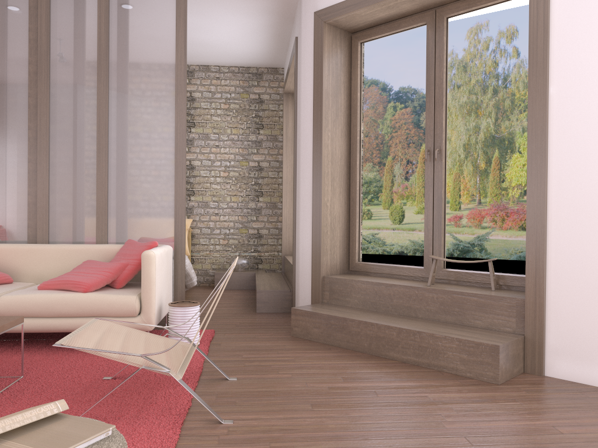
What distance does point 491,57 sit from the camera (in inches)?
156

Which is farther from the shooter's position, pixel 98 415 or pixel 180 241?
pixel 180 241

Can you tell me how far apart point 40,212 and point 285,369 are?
9.29 ft

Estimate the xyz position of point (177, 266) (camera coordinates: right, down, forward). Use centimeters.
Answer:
(-112, 40, 478)

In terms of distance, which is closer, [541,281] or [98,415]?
[98,415]

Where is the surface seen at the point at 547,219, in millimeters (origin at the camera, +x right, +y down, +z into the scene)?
(1590, -28, 3314)

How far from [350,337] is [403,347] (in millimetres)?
474

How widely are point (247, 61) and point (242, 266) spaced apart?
115 inches

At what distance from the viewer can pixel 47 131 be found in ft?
15.5

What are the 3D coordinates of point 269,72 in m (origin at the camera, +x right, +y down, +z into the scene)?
(-0.44, -2.25, 7.67)

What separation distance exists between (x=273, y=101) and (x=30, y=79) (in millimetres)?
3638

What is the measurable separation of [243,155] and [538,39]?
16.2 ft

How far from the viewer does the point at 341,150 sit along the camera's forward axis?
483cm

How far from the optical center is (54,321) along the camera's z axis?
3.69 m

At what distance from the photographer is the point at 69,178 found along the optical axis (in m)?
4.75

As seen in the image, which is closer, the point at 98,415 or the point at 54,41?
the point at 98,415

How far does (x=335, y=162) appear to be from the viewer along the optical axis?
4767 millimetres

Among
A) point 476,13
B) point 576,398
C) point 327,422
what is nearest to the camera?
point 327,422

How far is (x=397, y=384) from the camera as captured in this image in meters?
3.11

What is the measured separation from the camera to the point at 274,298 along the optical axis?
18.0ft

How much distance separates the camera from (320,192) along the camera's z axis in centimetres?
466

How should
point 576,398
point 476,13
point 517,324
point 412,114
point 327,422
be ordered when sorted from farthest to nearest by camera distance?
point 412,114, point 476,13, point 517,324, point 576,398, point 327,422

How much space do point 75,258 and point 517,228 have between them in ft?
11.8
